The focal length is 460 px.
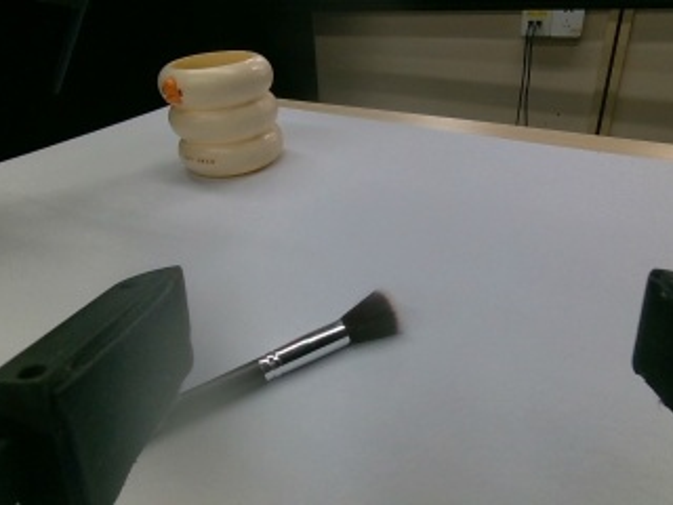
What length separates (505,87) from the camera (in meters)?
1.457

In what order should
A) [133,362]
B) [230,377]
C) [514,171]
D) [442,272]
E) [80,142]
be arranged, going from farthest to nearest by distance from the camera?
[80,142], [514,171], [442,272], [230,377], [133,362]

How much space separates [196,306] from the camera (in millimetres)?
281

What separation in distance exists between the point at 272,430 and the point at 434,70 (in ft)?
5.226

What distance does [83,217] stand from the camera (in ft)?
1.326

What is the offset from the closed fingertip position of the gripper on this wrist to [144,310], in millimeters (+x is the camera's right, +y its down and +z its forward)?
(-47, 3, -38)

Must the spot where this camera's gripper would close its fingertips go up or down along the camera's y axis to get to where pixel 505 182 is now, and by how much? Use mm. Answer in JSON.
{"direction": "up", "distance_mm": 66}

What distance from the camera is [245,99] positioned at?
410 millimetres

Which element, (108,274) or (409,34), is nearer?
(108,274)

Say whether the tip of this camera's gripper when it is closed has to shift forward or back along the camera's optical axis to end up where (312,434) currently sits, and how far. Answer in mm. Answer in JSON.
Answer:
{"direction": "forward", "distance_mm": 86}

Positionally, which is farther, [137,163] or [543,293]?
[137,163]

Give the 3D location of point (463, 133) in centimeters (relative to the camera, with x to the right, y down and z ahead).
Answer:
(13.7, -12.7, 48.0)

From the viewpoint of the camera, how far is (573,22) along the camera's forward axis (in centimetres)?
124.7

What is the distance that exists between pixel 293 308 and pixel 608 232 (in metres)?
0.215

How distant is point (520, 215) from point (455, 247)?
6.5 centimetres

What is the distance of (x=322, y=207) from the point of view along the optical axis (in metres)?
0.372

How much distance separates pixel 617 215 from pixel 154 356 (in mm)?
332

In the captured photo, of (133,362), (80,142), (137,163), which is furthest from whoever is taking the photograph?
(80,142)

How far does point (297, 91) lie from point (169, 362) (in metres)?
1.596

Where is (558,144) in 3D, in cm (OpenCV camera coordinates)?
(24.1, -11.7, 47.7)

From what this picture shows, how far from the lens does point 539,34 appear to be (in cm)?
131.0

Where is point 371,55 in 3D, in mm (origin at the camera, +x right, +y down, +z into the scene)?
(132, -734, 1695)

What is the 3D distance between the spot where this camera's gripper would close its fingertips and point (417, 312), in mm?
147

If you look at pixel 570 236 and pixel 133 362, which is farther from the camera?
pixel 570 236

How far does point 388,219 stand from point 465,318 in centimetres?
12.0

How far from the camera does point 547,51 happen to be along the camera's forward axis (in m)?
1.337

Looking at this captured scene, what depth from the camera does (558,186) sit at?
358mm
